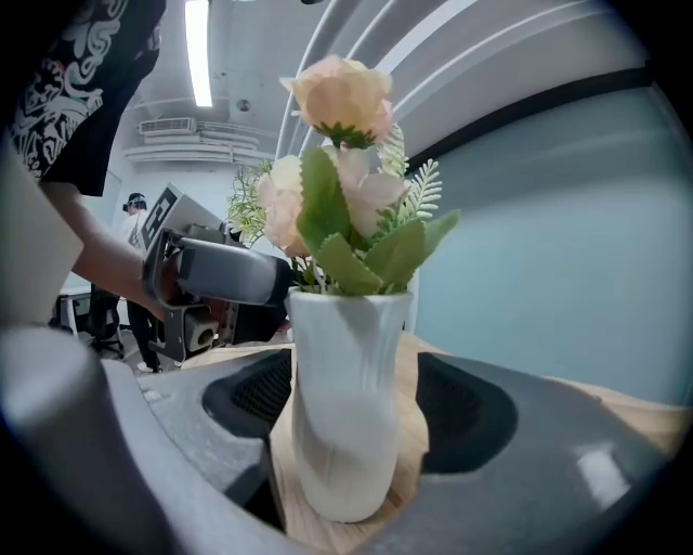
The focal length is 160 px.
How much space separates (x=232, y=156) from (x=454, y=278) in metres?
3.14

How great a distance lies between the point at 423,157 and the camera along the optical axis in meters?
0.88

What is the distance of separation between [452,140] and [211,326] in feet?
3.97

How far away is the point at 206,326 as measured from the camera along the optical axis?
11.1 cm

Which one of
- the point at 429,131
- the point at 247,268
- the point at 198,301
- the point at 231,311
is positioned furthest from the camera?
the point at 429,131

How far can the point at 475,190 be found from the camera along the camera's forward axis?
662mm

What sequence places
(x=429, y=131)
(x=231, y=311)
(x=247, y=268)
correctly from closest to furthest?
(x=247, y=268), (x=231, y=311), (x=429, y=131)

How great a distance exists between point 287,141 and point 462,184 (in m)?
1.27

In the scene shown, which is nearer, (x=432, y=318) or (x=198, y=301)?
(x=198, y=301)

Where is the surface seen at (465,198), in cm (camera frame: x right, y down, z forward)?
(63.0, -40.3, 72.1)

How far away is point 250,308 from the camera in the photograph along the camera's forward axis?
0.452 ft

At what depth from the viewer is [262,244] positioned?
2409 millimetres

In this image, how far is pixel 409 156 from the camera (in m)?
0.93

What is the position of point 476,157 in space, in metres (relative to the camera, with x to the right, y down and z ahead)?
(0.690, -0.620, 0.624)

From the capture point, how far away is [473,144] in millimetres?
622

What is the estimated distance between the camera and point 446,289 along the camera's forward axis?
0.83m

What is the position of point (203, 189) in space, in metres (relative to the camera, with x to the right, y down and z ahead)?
(-2.300, -1.355, 1.932)

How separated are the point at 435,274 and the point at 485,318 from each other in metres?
0.37

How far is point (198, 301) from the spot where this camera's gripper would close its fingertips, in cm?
12.7

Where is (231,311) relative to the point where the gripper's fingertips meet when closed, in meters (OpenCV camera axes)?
(-0.104, -0.017, 0.029)

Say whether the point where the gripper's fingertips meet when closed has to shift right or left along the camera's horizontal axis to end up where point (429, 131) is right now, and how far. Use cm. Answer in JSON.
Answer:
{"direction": "right", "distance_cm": 46.7}

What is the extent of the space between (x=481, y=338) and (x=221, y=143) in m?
3.55

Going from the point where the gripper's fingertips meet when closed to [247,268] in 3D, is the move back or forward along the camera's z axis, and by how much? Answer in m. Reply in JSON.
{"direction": "back", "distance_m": 0.020}

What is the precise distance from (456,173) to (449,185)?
0.08 metres

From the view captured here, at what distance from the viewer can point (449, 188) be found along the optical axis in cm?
79.7
